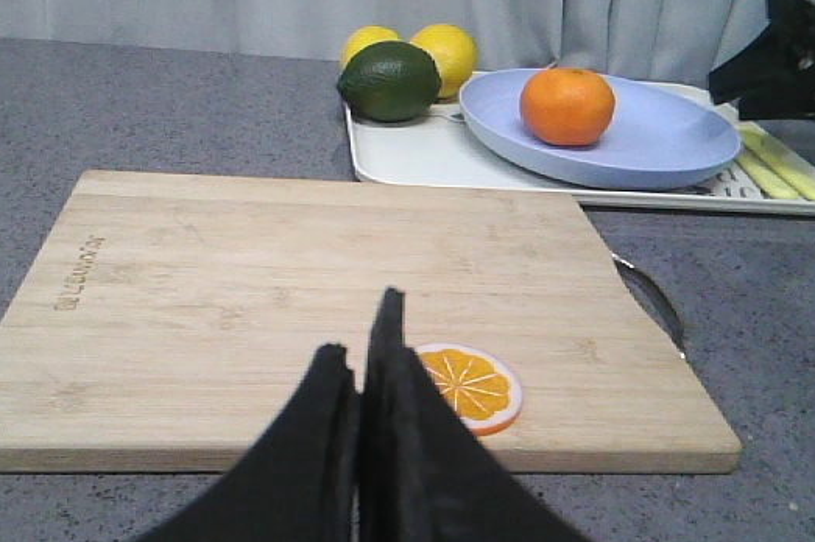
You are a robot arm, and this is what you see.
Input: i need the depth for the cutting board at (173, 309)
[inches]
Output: Around 14.9 in.
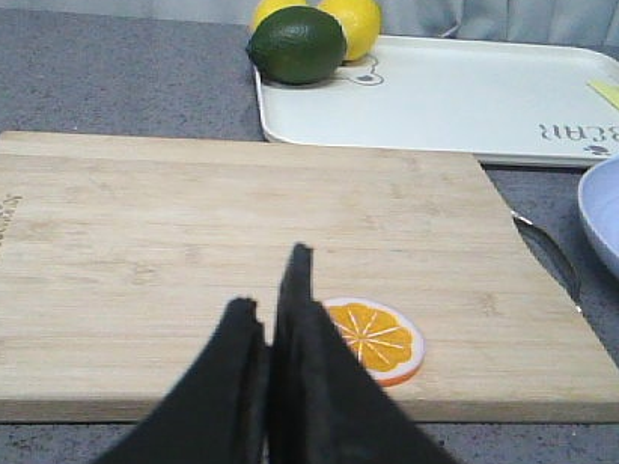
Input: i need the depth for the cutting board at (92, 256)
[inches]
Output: Around 15.2 in.
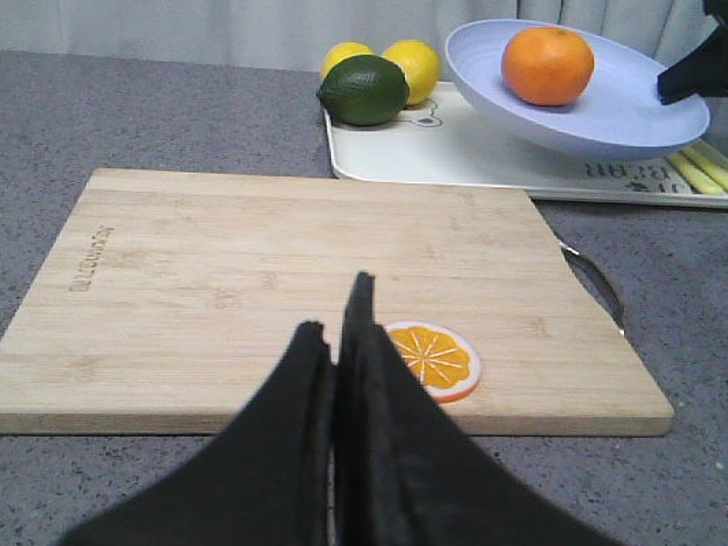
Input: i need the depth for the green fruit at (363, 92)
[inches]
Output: Around 24.4 in.
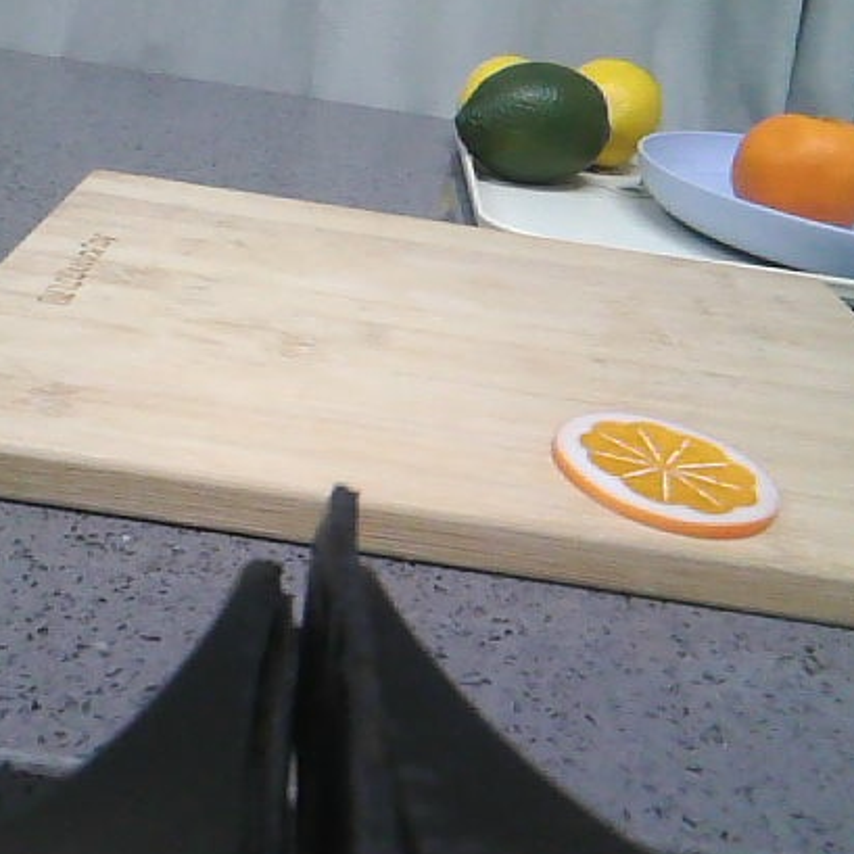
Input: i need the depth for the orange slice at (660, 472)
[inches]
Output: Around 10.7 in.
